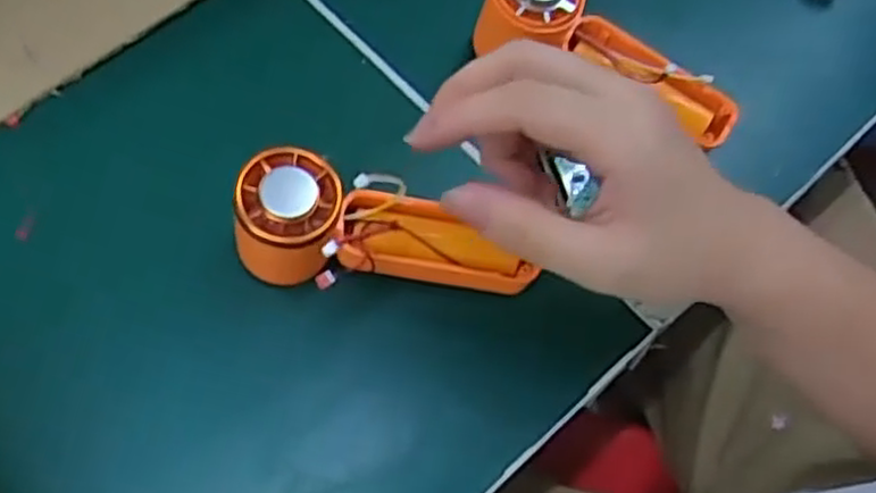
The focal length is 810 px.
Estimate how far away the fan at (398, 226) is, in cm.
34.9
